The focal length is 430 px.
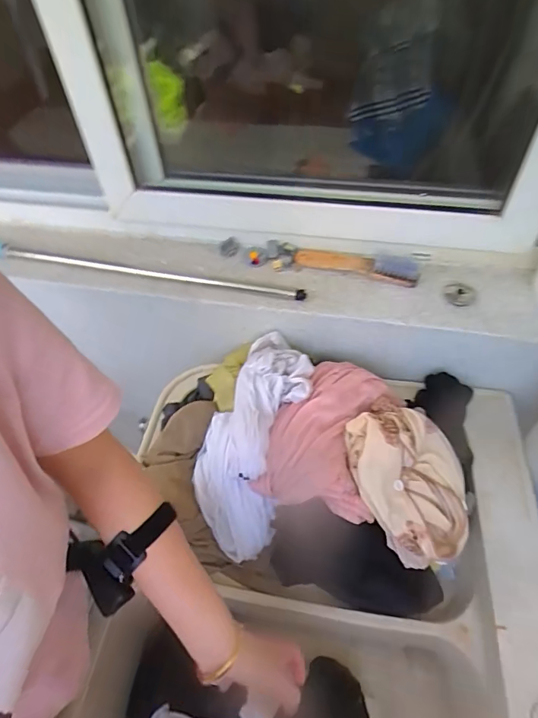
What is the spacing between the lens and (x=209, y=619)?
16.24 inches

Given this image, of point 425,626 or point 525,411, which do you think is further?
point 525,411

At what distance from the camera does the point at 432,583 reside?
0.59m

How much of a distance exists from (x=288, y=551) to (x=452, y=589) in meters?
0.27

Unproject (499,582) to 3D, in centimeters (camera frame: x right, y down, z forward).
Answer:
(29.5, 28.7, 55.2)

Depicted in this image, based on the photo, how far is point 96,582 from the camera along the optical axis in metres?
0.42

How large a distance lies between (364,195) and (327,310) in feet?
0.63

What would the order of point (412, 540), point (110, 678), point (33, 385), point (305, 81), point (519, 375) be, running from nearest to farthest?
point (33, 385) < point (412, 540) < point (110, 678) < point (519, 375) < point (305, 81)

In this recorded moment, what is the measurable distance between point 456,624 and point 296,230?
2.037 ft

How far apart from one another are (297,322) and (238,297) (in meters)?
0.11

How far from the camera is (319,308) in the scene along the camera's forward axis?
0.69 meters

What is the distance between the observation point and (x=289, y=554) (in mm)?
630

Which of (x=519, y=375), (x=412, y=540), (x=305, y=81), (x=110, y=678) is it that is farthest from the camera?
(x=305, y=81)

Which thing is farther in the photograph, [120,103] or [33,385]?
[120,103]

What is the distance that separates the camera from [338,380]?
629 mm

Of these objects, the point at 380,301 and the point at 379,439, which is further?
the point at 380,301

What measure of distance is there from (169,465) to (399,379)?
1.369 ft

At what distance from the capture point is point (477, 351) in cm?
67.3

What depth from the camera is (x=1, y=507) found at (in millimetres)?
274

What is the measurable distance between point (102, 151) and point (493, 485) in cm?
78.2

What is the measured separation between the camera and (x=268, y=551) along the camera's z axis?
0.63 metres

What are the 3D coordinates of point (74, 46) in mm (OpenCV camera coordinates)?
(-255, -410, 565)

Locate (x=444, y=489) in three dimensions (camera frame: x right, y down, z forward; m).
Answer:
(0.234, 0.174, 0.576)
